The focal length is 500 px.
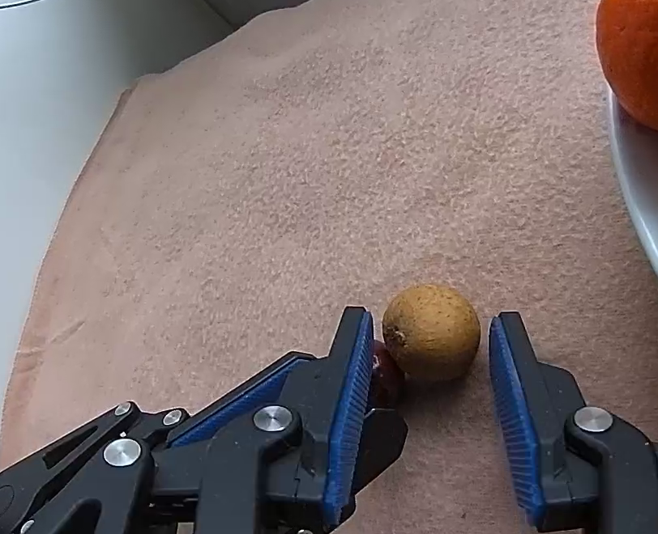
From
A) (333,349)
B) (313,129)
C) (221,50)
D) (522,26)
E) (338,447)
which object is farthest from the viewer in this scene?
(221,50)

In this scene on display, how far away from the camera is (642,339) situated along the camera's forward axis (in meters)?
0.102

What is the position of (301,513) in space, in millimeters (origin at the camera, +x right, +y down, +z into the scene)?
(-6, 39, 73)

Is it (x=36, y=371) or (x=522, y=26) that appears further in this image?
(x=36, y=371)

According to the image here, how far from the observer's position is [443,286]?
12.9 cm

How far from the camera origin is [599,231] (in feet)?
0.387

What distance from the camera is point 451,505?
0.386 feet

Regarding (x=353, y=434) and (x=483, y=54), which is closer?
(x=353, y=434)

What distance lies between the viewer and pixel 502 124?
0.488 ft

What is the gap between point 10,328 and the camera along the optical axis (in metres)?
0.320

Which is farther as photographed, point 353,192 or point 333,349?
point 353,192

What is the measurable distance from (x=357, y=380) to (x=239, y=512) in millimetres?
39

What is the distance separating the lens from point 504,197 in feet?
0.457

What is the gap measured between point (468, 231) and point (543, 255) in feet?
0.082

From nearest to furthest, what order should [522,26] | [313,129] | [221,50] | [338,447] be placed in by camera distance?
[338,447]
[522,26]
[313,129]
[221,50]

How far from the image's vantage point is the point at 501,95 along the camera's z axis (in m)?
0.153

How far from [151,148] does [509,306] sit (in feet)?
0.865

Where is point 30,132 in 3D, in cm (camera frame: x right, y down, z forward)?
(-24.1, -9.4, 33.3)

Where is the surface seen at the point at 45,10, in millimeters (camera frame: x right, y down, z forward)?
(-251, -198, 331)

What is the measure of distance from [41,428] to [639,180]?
1.119ft

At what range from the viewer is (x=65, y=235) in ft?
1.136

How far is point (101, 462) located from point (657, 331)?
0.120 m

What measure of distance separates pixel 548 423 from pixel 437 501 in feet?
0.185
